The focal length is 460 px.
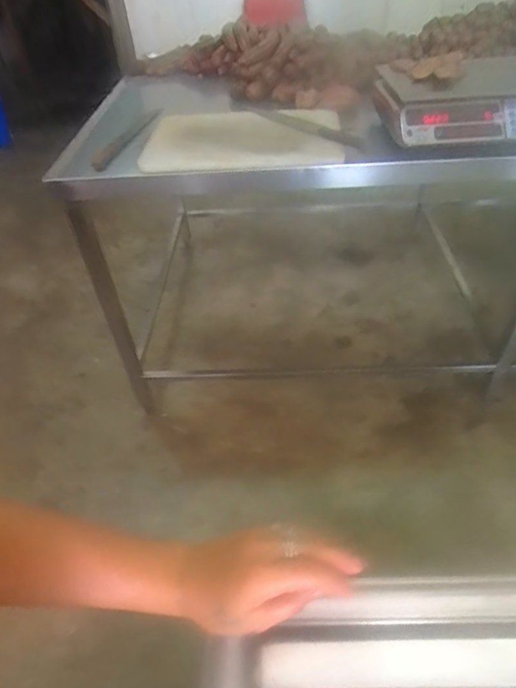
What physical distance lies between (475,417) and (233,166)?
109.9cm

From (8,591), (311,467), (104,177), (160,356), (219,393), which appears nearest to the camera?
(8,591)

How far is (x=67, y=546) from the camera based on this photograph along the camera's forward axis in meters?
0.320

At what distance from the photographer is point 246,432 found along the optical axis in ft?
5.060

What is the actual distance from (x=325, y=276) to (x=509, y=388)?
36.20 inches

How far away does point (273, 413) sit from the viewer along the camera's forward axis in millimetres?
1597

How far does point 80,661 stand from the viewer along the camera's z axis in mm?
1100

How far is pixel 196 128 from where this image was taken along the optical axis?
3.795ft

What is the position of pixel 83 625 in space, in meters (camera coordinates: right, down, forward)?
(-0.430, 0.695, 1.137)

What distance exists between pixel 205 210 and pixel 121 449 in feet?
4.380

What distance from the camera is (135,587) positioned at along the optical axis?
33.6 cm

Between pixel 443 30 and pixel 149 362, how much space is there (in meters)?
1.552

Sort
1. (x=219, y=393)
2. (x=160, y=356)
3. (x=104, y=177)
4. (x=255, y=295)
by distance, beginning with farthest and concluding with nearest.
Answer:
(x=255, y=295)
(x=160, y=356)
(x=219, y=393)
(x=104, y=177)

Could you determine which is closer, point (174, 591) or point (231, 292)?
point (174, 591)

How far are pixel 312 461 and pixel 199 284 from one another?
3.455ft

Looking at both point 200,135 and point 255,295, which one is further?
point 255,295

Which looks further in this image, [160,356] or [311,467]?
[160,356]

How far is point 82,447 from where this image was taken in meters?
1.595

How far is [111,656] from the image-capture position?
111.0 cm

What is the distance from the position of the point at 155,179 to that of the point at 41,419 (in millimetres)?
1067

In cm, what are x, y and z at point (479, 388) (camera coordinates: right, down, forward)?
(75.8, 15.3, 157.2)

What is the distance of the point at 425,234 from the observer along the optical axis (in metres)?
2.195

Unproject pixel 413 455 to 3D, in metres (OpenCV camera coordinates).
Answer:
(0.470, 0.337, 1.384)
